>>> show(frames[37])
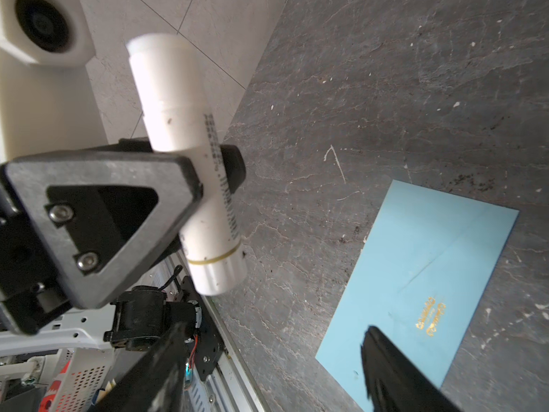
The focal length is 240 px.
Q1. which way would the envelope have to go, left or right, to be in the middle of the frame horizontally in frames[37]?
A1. left

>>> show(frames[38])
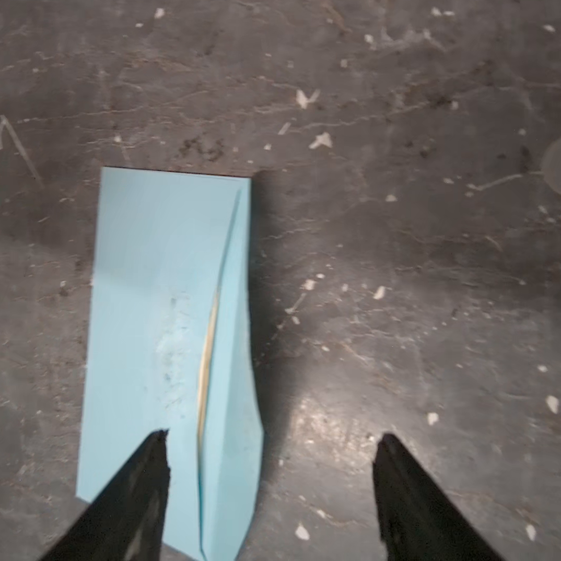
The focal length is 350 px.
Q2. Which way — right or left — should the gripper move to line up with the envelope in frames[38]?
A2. left

